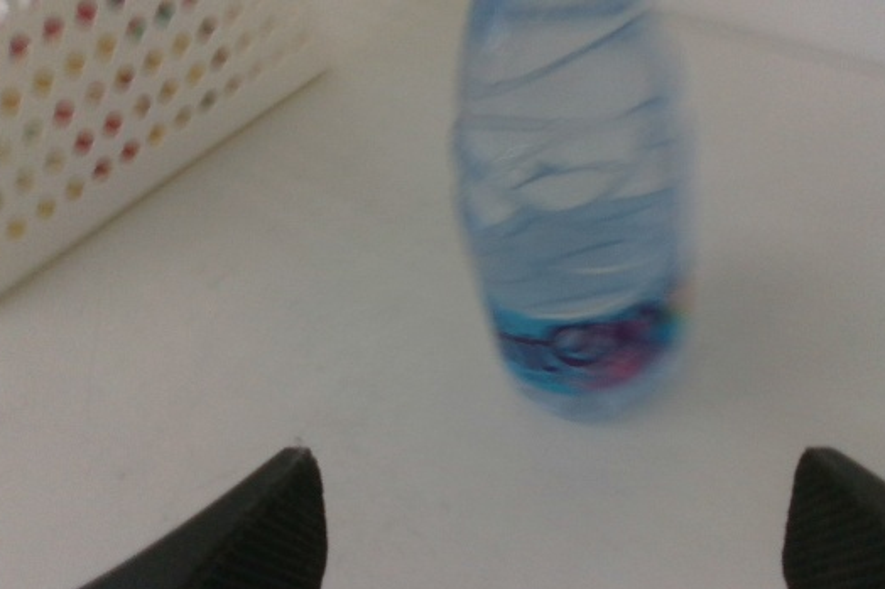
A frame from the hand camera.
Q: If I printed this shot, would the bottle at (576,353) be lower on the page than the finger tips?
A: no
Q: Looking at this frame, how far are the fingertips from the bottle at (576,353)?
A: 9.2 centimetres
